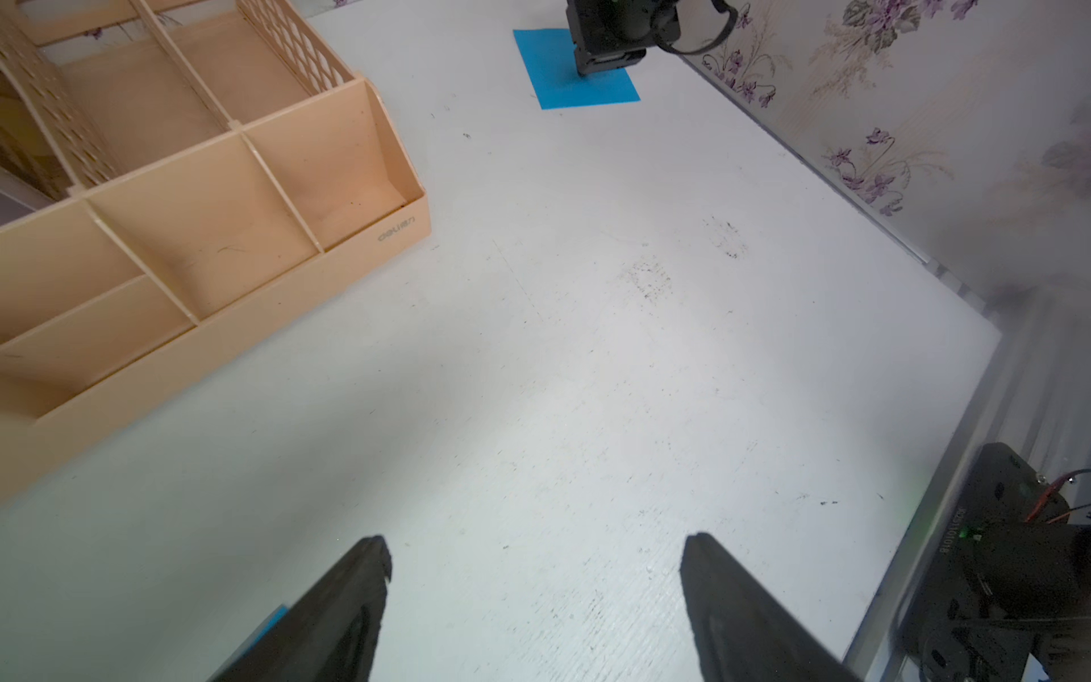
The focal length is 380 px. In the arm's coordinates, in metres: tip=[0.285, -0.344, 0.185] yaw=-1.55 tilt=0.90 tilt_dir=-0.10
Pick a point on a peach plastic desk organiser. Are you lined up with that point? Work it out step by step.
Peach plastic desk organiser: pixel (353, 177)
Spot straight below the gripper: (498, 533)
Error right in the image: about -0.123 m
Error up in the image: about 0.235 m
Image right, in the arm's axes = (cos(yaw), sin(yaw)) = (cos(-1.55), sin(-1.55)) = (0.021, -1.000)
Image up, in the arm's axes = (-sin(yaw), cos(yaw)) = (1.000, 0.021)
Move = error right * image right + error up * image up = -0.123 * (0.021, -1.000) + 0.235 * (1.000, 0.021) = (0.232, 0.128) m
Goal = tip + move = (0.285, -0.344) + (0.232, 0.128) = (0.517, -0.216) m
Length of the move = sqrt(0.232^2 + 0.128^2) = 0.265 m
Lined up (within 0.02 m)? 0.265 >= 0.02, so no
